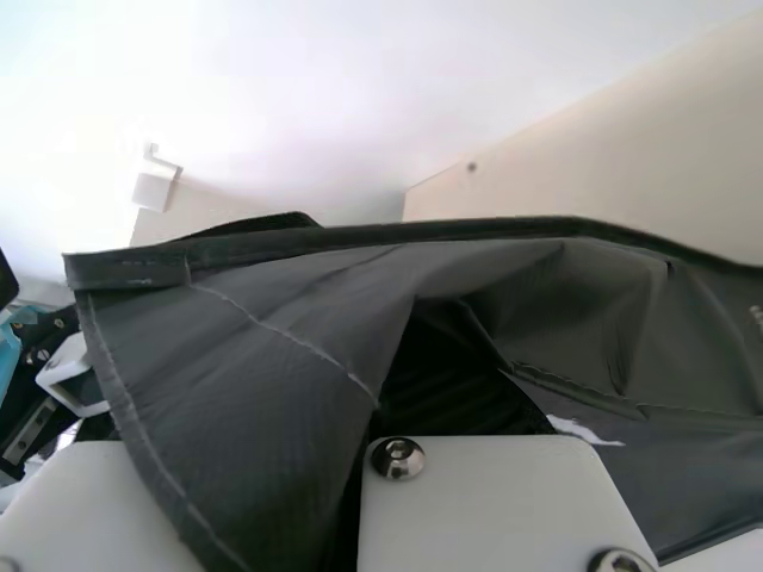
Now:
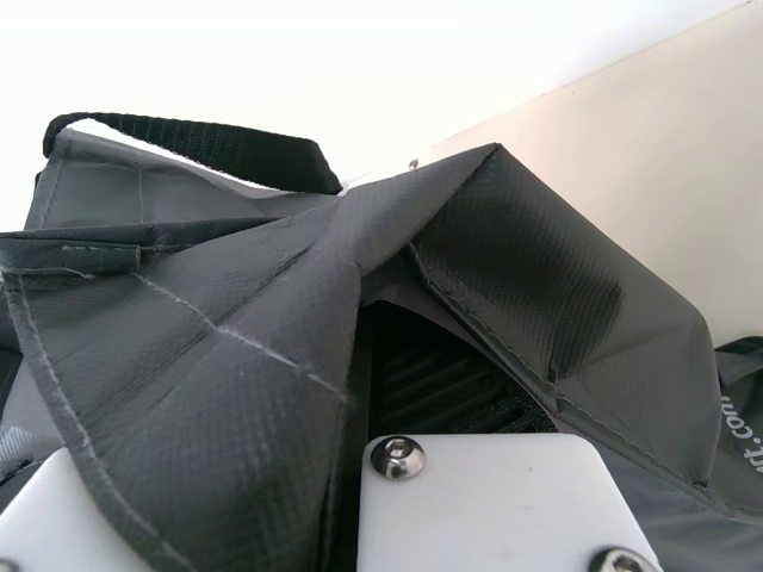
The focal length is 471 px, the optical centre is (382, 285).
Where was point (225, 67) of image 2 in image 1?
[312, 85]
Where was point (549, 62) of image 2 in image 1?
[605, 68]
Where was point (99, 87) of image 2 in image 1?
[195, 109]
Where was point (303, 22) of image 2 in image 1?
[388, 40]
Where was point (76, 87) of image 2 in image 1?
[176, 110]
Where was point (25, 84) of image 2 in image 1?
[133, 109]
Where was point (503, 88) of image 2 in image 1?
[561, 95]
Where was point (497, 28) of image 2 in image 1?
[560, 37]
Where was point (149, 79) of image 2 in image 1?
[241, 99]
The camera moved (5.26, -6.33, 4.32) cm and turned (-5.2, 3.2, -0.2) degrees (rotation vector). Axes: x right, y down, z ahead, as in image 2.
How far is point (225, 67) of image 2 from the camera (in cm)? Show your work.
In image 1: (312, 85)
Lens distortion: small
With the camera's turn undone = (312, 85) rotated by (5.2, -3.2, 0.2) degrees = (282, 30)
Parallax in x = 282 − 225 = 57 px
Pixels from centre = 282 − 382 = -100 px
Depth = (focal length × move right − pixels from centre × move ahead) ÷ parallax = (471 × 5.26 − (-100) × 4.32) ÷ 57 = (2477.46 − (-432)) ÷ 57 = 2909.46 ÷ 57 = 51.0 cm
